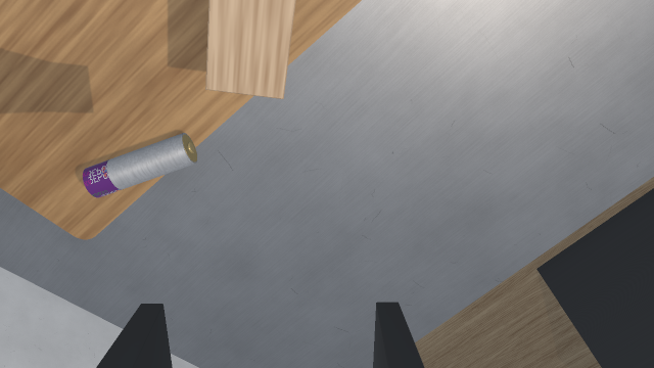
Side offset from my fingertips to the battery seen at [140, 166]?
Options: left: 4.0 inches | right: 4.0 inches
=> left: 4.0 inches
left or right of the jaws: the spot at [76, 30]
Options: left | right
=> left
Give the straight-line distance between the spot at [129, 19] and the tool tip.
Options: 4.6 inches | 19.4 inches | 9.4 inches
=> 9.4 inches
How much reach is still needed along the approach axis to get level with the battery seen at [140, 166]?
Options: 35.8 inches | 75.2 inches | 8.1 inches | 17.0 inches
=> 8.1 inches
